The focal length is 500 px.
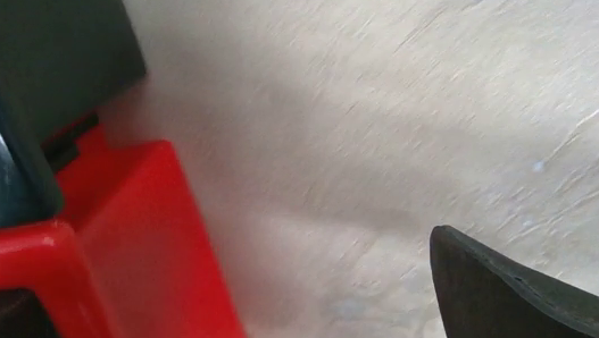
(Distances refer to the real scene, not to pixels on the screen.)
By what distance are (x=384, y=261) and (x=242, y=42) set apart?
3.46 inches

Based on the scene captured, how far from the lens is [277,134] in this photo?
6.24 inches

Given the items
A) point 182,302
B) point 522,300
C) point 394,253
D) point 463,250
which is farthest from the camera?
point 394,253

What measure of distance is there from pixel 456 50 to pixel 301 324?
4.46 inches

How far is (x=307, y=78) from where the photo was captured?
0.494 ft

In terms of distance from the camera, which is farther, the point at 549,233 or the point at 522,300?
the point at 549,233

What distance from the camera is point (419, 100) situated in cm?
14.9

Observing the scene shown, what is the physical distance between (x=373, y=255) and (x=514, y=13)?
0.09m

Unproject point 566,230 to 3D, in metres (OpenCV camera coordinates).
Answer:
(0.087, 0.020, 0.161)

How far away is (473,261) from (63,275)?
0.09 m

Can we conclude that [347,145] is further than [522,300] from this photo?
Yes

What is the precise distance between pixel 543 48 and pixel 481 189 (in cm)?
4.6

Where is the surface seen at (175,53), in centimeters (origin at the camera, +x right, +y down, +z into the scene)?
(-3.8, -3.5, 15.2)

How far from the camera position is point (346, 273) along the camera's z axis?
0.18 meters

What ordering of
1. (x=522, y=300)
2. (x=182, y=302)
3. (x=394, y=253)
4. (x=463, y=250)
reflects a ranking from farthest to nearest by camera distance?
(x=394, y=253), (x=182, y=302), (x=463, y=250), (x=522, y=300)

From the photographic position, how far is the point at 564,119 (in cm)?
14.7

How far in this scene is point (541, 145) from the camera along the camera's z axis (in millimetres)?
151

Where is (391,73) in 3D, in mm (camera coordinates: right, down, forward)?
(27, -28, 147)

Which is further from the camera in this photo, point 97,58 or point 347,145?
point 347,145

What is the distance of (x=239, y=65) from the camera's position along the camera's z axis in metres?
0.15

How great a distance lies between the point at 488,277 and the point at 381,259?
0.07 metres

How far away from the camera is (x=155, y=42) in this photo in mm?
151

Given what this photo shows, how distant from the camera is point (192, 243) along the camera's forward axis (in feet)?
0.52
